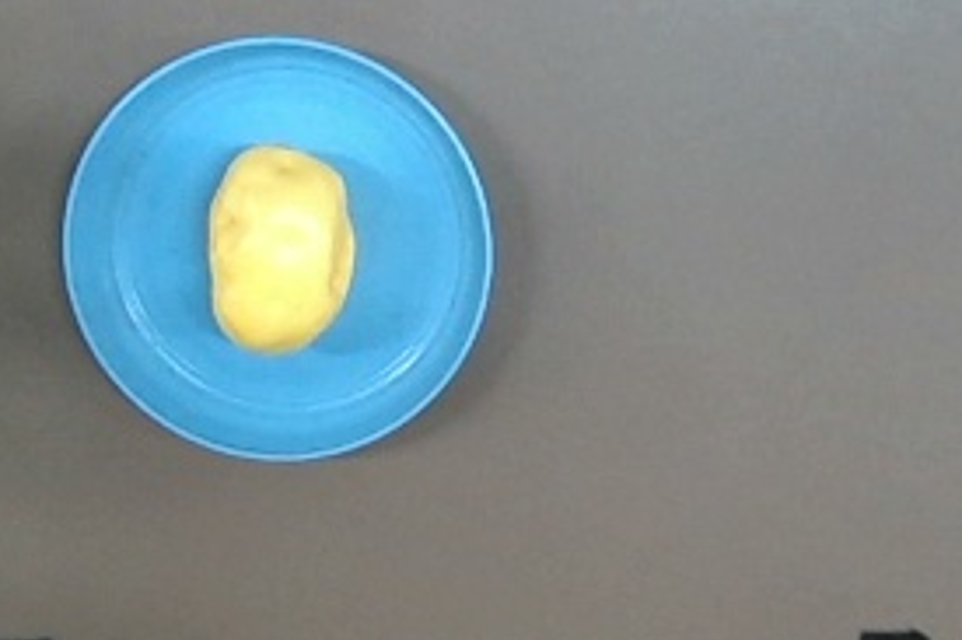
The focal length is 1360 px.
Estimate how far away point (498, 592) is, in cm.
66.7
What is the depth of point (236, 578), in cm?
66.6
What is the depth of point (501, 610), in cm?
66.8
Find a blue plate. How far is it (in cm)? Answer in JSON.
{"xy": [418, 316], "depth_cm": 64.2}
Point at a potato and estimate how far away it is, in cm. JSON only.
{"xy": [281, 250], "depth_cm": 59.0}
